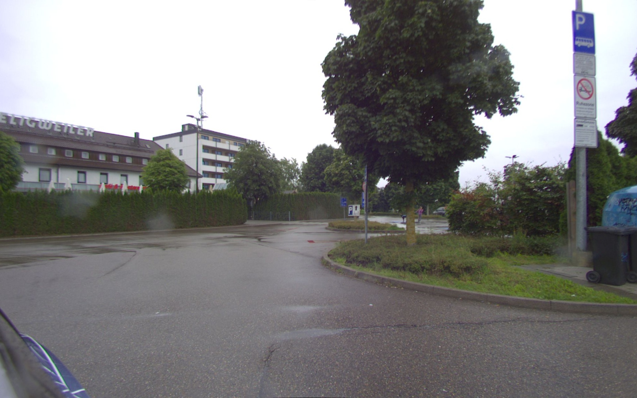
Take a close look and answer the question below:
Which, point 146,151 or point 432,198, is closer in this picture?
point 432,198

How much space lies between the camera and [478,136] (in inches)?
266

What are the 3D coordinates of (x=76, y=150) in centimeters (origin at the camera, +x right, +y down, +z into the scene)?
(-3008, -587, 4200)

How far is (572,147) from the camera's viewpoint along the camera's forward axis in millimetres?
7630

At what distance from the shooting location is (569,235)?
30.6 ft

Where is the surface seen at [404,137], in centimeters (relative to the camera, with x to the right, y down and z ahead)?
(188, -121, 683)

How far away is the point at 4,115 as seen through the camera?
38.5 meters

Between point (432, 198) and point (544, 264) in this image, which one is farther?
point (432, 198)

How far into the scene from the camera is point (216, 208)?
28348 mm

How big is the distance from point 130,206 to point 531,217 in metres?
24.7

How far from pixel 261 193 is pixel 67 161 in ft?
84.8

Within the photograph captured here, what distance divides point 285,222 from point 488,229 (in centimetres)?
2523

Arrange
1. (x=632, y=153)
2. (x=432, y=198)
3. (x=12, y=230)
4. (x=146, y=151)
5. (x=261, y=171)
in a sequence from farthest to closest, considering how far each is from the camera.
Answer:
(x=146, y=151) > (x=432, y=198) > (x=261, y=171) > (x=12, y=230) > (x=632, y=153)

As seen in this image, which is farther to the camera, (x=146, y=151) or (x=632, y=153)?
(x=146, y=151)

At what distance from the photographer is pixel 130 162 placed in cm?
4787

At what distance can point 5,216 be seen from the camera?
2022 cm

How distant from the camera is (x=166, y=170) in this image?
27821 mm

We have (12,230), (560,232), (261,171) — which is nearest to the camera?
(560,232)

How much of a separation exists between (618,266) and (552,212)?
15.7 ft

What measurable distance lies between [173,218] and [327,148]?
30217 mm

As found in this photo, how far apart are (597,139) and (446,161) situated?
3.00m

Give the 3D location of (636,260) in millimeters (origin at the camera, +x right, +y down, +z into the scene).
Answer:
(5153, 979, 5280)

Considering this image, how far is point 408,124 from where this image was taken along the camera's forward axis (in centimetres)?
703
